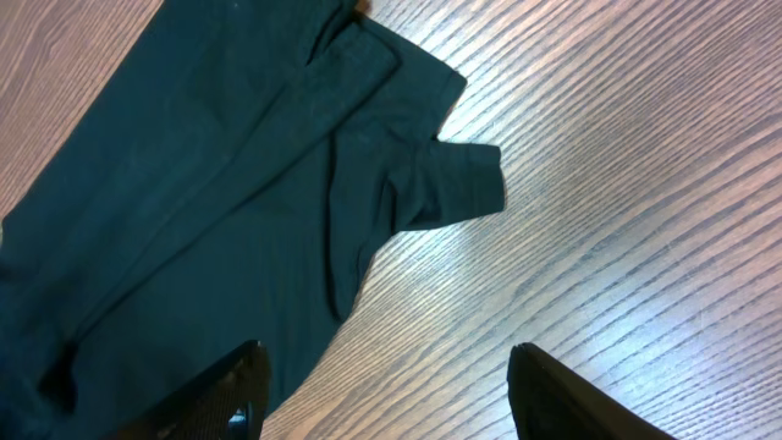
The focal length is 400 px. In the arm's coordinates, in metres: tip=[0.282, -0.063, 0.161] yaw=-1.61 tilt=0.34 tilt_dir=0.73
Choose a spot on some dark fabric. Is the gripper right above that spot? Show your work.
Dark fabric: pixel (251, 159)
Going straight down, the gripper lands at: (452, 226)
Gap right in the picture ≈ -0.146 m
Gap up in the picture ≈ 0.040 m
Picture right, in the arm's axes = (cos(yaw), sin(yaw)) = (cos(-1.61), sin(-1.61)) = (-0.039, -0.999)
Picture up, in the arm's axes = (-sin(yaw), cos(yaw)) = (0.999, -0.039)
Move = gap right × picture right + gap up × picture up = -0.146 × (-0.039, -0.999) + 0.040 × (0.999, -0.039) = (0.046, 0.144) m
Target = tip + move = (0.282, -0.063) + (0.046, 0.144) = (0.328, 0.081) m
Length of the move = √(0.046² + 0.144²) = 0.151 m
Lined up (within 0.02 m)? 0.151 ≥ 0.02, so no
